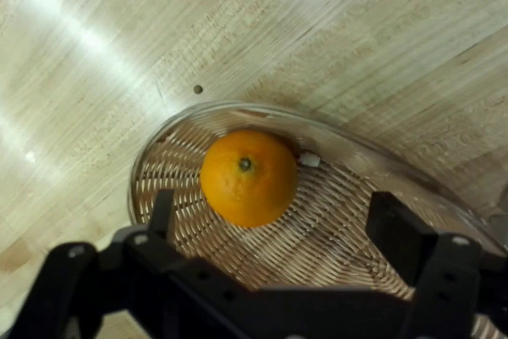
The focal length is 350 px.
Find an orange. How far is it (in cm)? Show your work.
Pixel: (249, 182)
Opposite edges: (248, 129), (248, 228)
Size in pixels = 228 - 129 = 99 px
True size ~ 5.8 cm
Distance from the camera = focal length * true size / size in pixels = 350 * 5.8 / 99 = 20.5 cm
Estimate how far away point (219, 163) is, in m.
0.199
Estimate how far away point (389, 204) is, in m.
0.143
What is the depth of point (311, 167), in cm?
22.6
